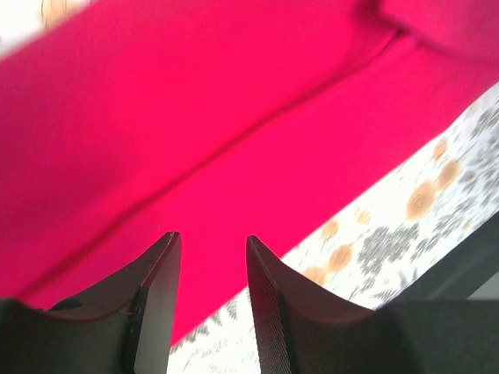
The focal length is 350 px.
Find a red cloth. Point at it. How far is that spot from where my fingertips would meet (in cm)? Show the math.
Where the fingertips would meet: pixel (210, 241), depth ≈ 14.9 cm
Red cloth: pixel (219, 115), depth ≈ 21.0 cm
Forward = object depth - fingertip depth = 21.0 - 14.9 = 6.1 cm
Right of the fingertips ≈ 0.5 cm
Down from the fingertips ≈ -6.9 cm
Distance = sqrt(forward^2 + right^2 + down^2) = sqrt(6.1^2 + 0.5^2 + (-6.9)^2) = 9.2 cm
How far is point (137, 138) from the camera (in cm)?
19.4
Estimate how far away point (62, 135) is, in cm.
17.9
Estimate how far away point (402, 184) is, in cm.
32.2
